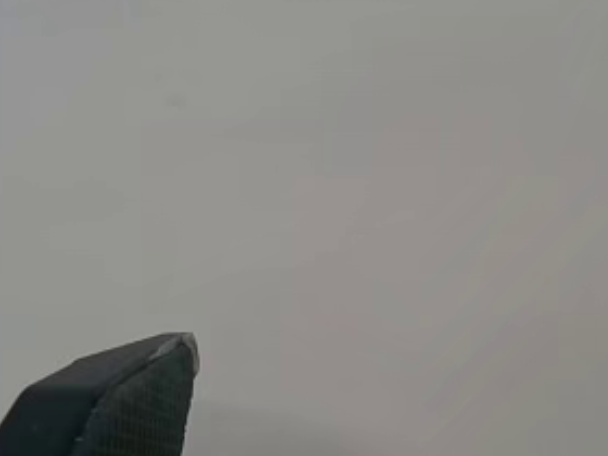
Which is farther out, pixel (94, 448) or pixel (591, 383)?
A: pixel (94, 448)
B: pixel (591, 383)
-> B
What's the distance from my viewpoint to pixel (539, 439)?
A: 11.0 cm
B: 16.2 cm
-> A
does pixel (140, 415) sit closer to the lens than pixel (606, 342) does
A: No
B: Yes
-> B
